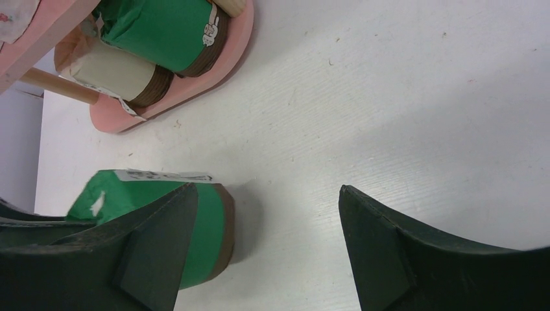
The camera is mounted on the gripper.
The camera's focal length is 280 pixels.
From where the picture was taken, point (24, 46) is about 31cm away.
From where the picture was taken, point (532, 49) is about 22cm away.
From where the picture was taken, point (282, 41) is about 36cm away.
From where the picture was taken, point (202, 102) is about 42cm away.
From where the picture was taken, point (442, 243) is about 7cm away.
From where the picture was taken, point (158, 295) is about 10cm away.
